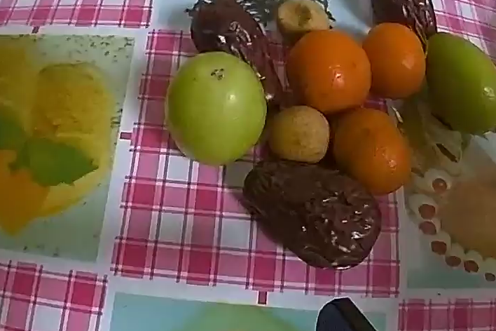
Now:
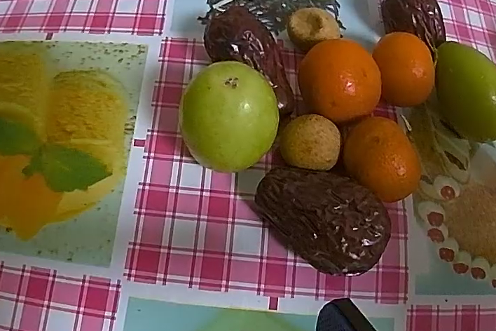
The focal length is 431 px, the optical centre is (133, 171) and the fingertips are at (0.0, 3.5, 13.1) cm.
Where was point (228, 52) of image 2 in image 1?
[215, 44]
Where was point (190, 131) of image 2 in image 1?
[177, 123]
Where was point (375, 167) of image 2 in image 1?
[366, 159]
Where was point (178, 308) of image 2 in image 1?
[166, 303]
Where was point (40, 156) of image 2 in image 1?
[27, 151]
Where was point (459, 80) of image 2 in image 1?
[450, 71]
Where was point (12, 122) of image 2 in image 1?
out of view
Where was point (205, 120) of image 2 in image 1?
[191, 112]
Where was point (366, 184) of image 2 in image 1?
[356, 176]
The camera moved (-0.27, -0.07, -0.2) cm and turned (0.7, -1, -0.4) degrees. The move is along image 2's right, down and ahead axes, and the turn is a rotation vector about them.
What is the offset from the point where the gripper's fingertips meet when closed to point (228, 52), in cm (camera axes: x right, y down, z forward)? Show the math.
In image 1: (215, 44)
Lens distortion: small
With the camera's turn undone = (215, 44) rotated by (-0.7, 1, 0.4) degrees = (223, 50)
Shift in x = 223 - 228 = -5 px, too small to triangulate
Estimated depth: about 17.8 cm
Right of the camera: about 4.1 cm
Down from the camera: about -5.1 cm
Offset = (right, down, depth) - fingertips = (4.1, -5.1, 17.8) - (0.0, 3.5, 13.1) = (4.1, -8.6, 4.7) cm
If I closed now, would that point be between the fingertips? no
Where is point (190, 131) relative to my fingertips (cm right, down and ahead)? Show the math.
In image 1: (177, 123)
Lens distortion: small
With the camera's turn undone = (177, 123) rotated by (-0.7, 1, 0.4) degrees = (185, 129)
Shift in x = 185 - 190 = -5 px, too small to triangulate
Estimated depth: about 16.0 cm
Right of the camera = (x - centre x) * depth / focal length = (190 - 133) * 16.0 / 431 = 2.1 cm
Down from the camera = (y - centre y) * depth / focal length = (131 - 171) * 16.0 / 431 = -1.5 cm
Offset = (right, down, depth) - fingertips = (2.1, -1.5, 16.0) - (0.0, 3.5, 13.1) = (2.1, -5.0, 2.9) cm
If I closed now, would that point be between the fingertips? no
